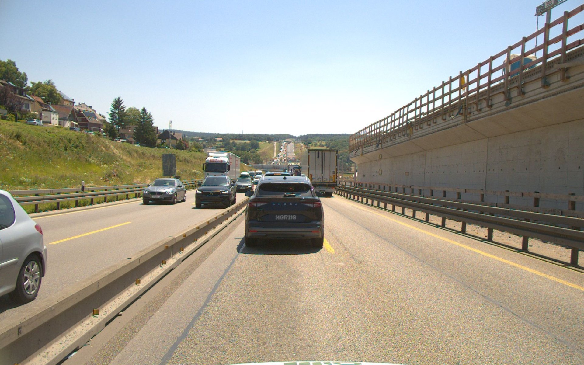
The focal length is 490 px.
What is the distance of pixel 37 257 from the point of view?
601cm

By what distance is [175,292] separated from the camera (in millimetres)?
6644

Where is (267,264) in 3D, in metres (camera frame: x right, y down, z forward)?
(-0.54, 1.48, 8.98)

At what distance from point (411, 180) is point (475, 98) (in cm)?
1494

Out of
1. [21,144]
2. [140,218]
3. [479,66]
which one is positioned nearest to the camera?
[140,218]

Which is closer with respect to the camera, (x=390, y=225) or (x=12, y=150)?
(x=390, y=225)

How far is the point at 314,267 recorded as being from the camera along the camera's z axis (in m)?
8.79

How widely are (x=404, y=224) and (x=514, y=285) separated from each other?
34.4 ft

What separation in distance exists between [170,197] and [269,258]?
20493 mm

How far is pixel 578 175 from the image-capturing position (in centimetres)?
1598

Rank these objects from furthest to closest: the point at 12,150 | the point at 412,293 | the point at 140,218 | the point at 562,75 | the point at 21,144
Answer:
the point at 21,144 → the point at 12,150 → the point at 140,218 → the point at 562,75 → the point at 412,293

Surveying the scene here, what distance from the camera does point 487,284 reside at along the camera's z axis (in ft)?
24.4

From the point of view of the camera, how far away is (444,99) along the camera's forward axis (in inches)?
1017

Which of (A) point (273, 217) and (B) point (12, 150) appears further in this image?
(B) point (12, 150)

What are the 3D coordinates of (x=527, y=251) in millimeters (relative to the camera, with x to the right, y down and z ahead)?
(5313, 1576, 11289)

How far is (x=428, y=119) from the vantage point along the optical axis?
94.1 feet

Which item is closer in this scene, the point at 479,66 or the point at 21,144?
the point at 479,66

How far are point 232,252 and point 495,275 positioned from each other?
5.19 metres

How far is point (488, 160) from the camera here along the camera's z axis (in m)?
23.0

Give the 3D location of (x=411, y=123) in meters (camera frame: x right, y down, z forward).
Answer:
(7.65, -3.55, 32.65)

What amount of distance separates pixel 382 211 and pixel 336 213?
10.3ft

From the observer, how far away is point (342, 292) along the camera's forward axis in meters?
6.84

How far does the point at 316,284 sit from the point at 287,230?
2940 millimetres
